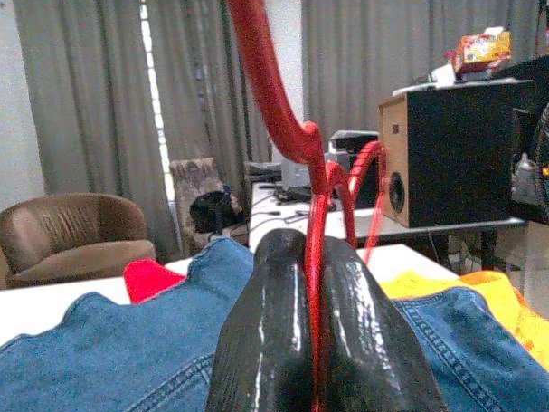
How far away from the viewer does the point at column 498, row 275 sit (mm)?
Its depth is about 516 millimeters.
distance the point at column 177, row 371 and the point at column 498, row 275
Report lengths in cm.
Just about 47.2 centimeters.
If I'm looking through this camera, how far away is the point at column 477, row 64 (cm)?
Looks like 93.0 centimeters.
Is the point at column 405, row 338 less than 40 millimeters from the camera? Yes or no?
No
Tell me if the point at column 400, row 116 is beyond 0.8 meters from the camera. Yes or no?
Yes
